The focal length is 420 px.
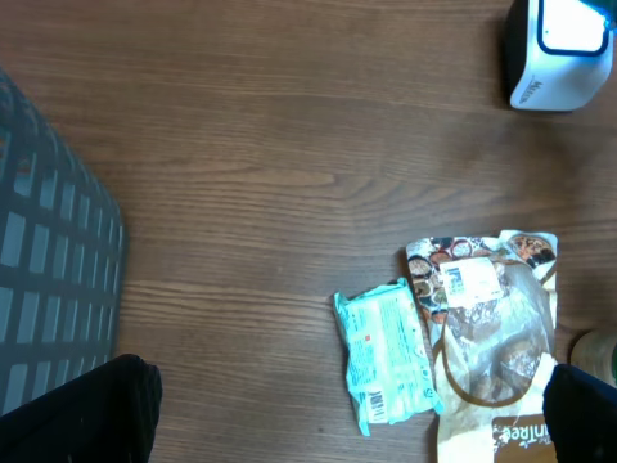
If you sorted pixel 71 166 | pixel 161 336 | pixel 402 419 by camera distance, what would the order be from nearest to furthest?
1. pixel 71 166
2. pixel 402 419
3. pixel 161 336

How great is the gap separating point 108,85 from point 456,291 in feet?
1.33

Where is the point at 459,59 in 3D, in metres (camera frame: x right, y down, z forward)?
(0.171, -0.194, 0.458)

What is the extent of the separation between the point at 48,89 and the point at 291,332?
35.2 cm

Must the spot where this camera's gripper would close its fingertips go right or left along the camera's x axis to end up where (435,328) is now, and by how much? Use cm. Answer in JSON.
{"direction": "right", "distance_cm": 10.5}

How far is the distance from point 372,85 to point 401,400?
0.32 metres

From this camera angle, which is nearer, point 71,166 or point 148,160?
point 71,166

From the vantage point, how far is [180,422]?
372 mm

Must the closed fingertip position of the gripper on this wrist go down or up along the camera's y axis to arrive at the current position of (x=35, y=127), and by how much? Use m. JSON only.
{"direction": "up", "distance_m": 0.090}

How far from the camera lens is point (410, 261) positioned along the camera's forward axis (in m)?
0.38

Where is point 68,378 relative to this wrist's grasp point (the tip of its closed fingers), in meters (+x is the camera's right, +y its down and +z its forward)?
(-0.158, 0.059, 0.181)

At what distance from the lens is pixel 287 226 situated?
412 millimetres

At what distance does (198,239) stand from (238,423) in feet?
0.56

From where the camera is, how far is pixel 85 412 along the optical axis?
7.8 cm

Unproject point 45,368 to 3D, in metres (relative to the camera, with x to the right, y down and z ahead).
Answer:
(-0.148, 0.078, 0.250)

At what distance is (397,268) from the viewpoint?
400mm

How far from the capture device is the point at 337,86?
0.45 metres

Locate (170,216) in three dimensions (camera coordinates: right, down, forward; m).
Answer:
(-0.132, -0.014, 0.417)

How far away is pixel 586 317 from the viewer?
0.39 metres

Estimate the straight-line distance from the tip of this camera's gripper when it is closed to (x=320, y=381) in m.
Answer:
0.30

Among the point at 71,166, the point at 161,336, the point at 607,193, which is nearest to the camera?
the point at 71,166

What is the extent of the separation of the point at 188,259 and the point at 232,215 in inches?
2.28

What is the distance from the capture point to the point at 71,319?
0.907 ft

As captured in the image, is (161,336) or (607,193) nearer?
(161,336)

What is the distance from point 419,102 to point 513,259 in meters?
0.20

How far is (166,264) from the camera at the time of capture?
1.332 feet

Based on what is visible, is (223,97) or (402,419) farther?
(223,97)
